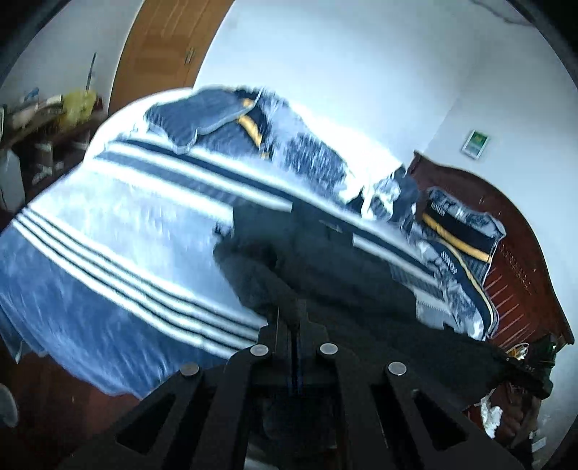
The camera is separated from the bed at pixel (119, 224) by 15.2in.
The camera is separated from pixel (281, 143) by 39.3in.
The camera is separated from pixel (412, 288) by 30.3in.
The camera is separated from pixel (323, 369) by 2.9in.
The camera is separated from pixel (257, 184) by 31.5in.
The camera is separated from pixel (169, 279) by 14.5in.
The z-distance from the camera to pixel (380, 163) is 45.0in.
